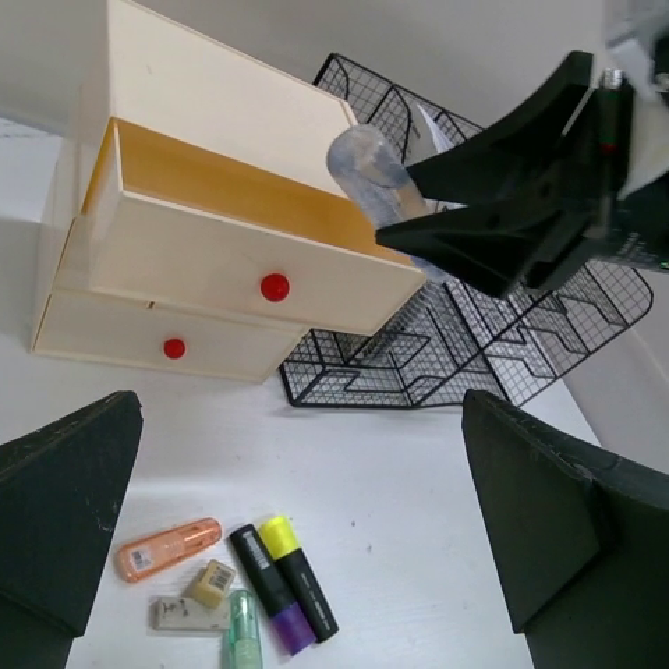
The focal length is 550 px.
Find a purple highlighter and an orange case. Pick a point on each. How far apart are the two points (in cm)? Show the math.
Purple highlighter: at (266, 591), depth ≈ 43.0 cm
Orange case: at (169, 549), depth ≈ 40.9 cm
Gap across the image ≈ 8.3 cm
Depth gap = 43.0 - 40.9 = 2.1 cm
Straight-line distance = √(gap across the image² + depth gap²) = √(8.3² + 2.1²) = 8.6 cm
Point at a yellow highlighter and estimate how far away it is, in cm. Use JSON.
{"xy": [294, 572], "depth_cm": 45.1}
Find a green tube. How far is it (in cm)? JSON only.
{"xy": [241, 627], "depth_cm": 40.4}
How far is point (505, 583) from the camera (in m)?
0.12
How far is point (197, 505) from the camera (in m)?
0.46
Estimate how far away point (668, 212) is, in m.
0.23
